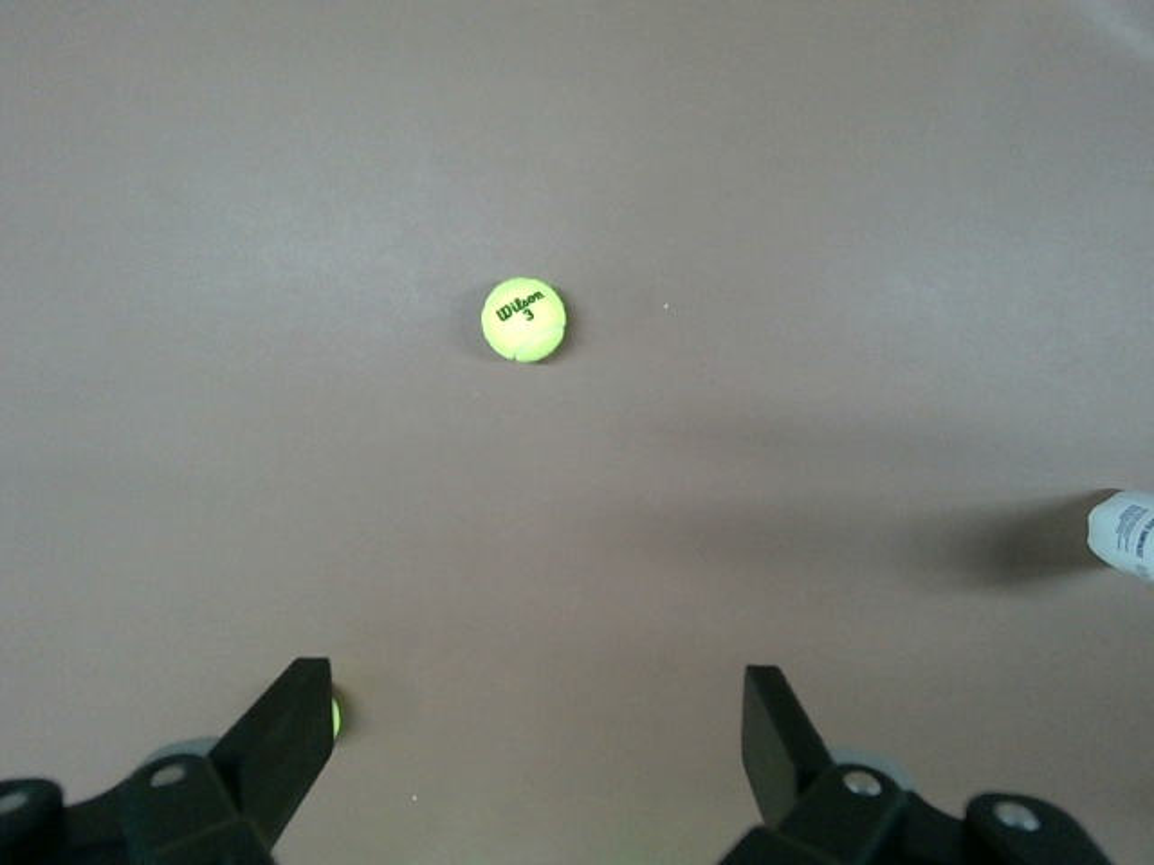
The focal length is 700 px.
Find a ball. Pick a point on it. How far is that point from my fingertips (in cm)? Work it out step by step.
Where the fingertips would meet: at (538, 704), depth ~ 16.4 cm
Ball: at (523, 316), depth ~ 55.3 cm
Ahead = object depth - fingertip depth = 55.3 - 16.4 = 38.9 cm
Right of the fingertips ~ -3.6 cm
Down from the fingertips ~ -16.0 cm
Total distance = sqrt(ahead**2 + right**2 + down**2) = sqrt(38.9**2 + (-3.6)**2 + (-16.0)**2) = 42.2 cm
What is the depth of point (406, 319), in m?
0.612
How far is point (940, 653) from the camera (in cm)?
65.9
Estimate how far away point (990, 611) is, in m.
0.653
